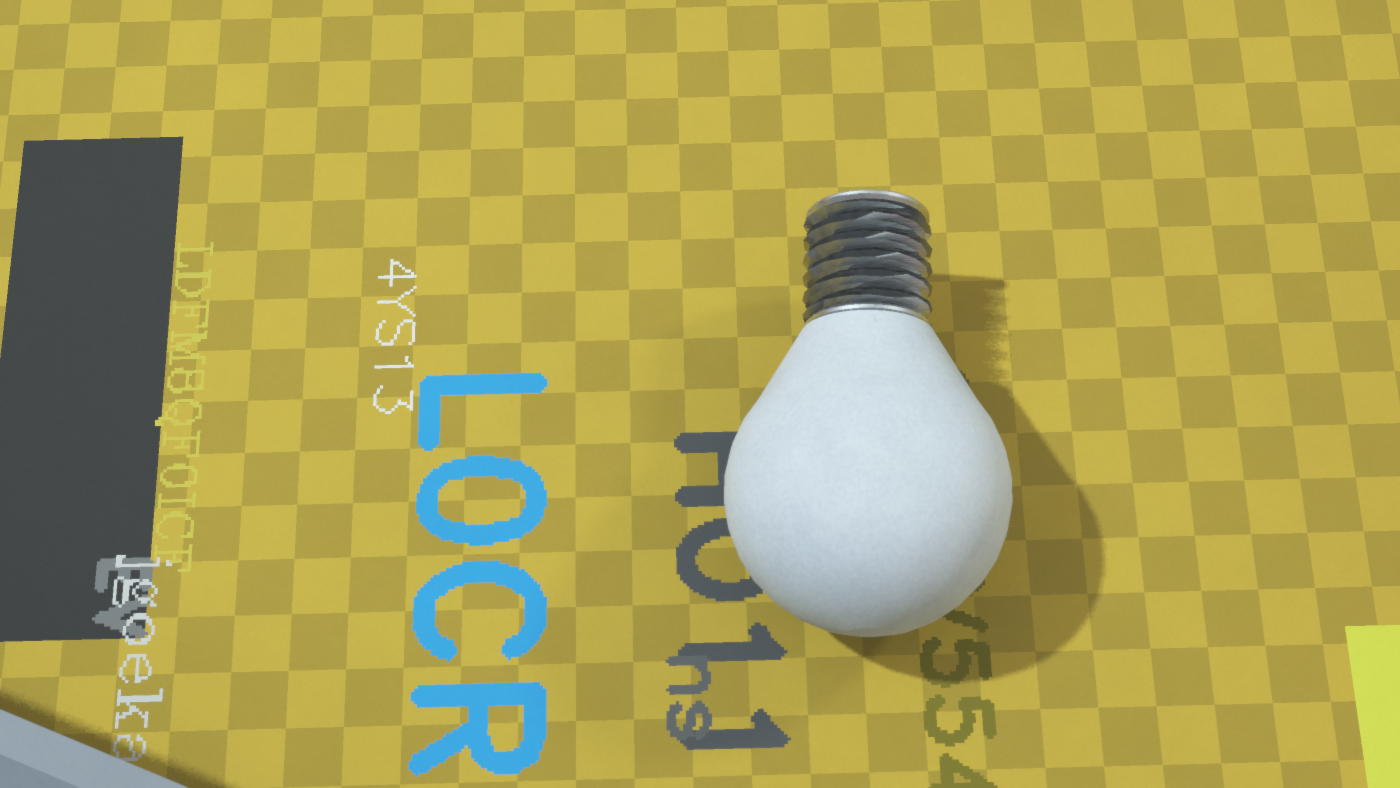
Prompt: Work out how far the bulb at pixel (867, 440) is from the point at (230, 334).
Response: 148 millimeters.

Prompt: Work out how far the point at (30, 782) is from the point at (891, 232).
Response: 199 millimeters.

Prompt: Work out how far the point at (974, 561) is from the point at (788, 386).
Response: 47 millimeters.

Prompt: Work out how far the point at (1003, 417) is from the point at (913, 526).
Response: 68 millimeters.

Prompt: Work out how much farther the point at (1003, 417) lies from the camera than the bulb at pixel (867, 440) does.
Response: 59 millimeters.

Prompt: Report the depth value at the point at (913, 526).
Response: 321 millimeters.

Prompt: How far is the point at (788, 386) from me, looking through this camera?
Response: 337 millimeters.

Prompt: If I'm looking through this camera, how far away is the point at (30, 782)?
Response: 355 millimeters.

